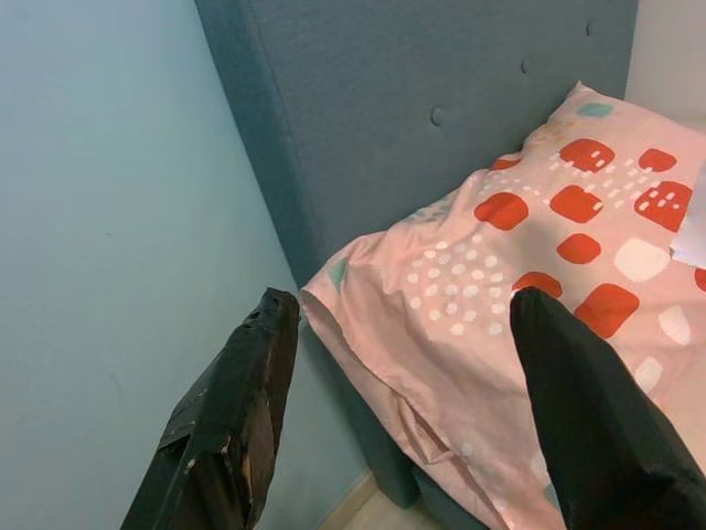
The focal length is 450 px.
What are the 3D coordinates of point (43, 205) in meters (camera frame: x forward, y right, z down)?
(0.379, -0.268, -0.050)

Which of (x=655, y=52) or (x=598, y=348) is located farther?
(x=655, y=52)

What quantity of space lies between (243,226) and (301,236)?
0.227 feet

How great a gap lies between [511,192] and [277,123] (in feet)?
0.986

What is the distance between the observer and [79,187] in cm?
39.3

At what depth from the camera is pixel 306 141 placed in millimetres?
447

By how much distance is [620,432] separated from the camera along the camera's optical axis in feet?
0.217

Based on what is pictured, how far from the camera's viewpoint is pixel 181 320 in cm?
50.6

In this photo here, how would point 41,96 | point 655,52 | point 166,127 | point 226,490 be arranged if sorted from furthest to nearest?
1. point 655,52
2. point 166,127
3. point 41,96
4. point 226,490

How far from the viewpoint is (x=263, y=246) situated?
544 millimetres

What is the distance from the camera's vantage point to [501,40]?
0.607 m

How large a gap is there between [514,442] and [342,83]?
39.4 cm

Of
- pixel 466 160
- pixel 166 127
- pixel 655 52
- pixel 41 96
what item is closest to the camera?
pixel 41 96

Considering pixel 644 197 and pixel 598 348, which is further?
pixel 644 197

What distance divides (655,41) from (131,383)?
1100 millimetres

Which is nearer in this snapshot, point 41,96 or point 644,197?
point 41,96

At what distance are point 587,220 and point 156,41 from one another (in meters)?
0.482

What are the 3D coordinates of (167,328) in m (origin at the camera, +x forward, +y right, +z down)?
(0.498, -0.212, 0.071)

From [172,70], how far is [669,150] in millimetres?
614

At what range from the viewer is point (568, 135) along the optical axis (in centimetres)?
64.6

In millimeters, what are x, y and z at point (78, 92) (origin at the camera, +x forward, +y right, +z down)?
(370, -232, -143)

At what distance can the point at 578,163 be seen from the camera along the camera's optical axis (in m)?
0.579

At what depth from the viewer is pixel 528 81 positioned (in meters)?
0.690
